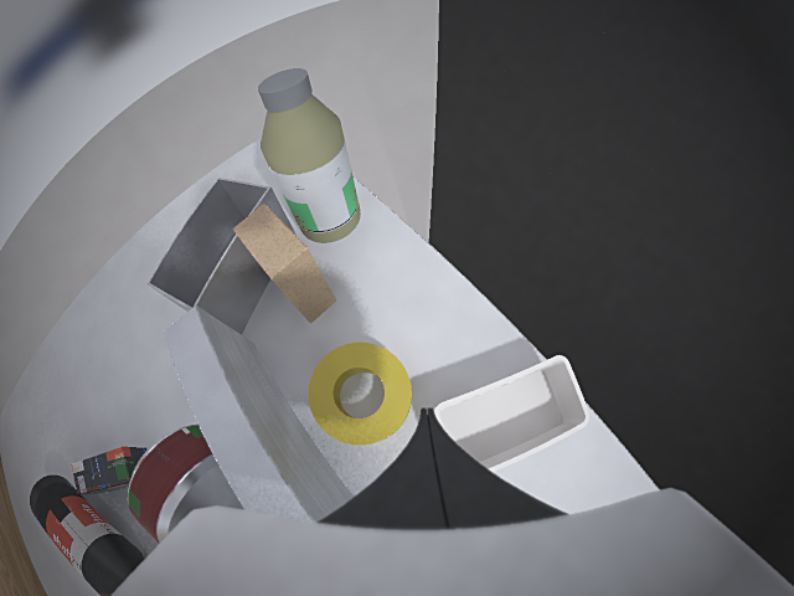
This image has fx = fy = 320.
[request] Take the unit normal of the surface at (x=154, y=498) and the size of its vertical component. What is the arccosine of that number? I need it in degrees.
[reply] 6°
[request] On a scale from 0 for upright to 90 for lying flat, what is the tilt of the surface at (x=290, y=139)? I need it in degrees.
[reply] 29°
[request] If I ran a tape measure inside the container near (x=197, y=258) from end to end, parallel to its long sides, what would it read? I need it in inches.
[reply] 3.8 inches
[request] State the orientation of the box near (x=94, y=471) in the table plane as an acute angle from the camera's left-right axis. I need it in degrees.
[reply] 24°
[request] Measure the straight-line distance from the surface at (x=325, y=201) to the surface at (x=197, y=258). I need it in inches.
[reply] 4.6 inches
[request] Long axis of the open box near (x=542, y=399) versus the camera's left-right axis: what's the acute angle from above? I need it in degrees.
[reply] 18°
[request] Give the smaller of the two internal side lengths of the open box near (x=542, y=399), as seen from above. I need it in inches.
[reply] 1.6 inches
